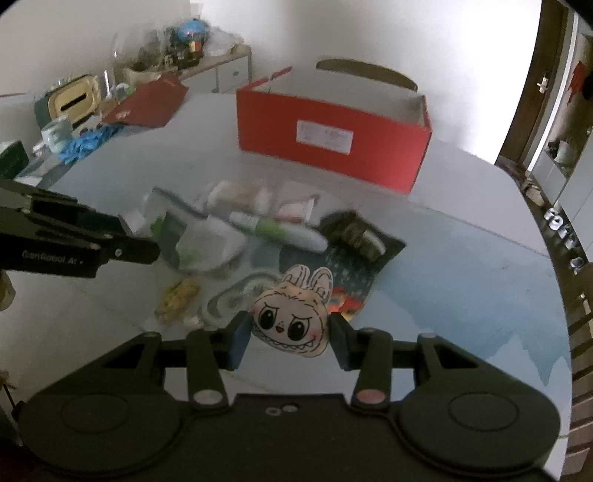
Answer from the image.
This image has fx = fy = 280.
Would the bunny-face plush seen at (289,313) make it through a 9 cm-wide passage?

Yes.

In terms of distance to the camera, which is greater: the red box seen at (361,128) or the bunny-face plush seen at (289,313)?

The red box is deeper.

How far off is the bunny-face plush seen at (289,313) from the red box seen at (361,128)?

Looks like 28.3 cm.

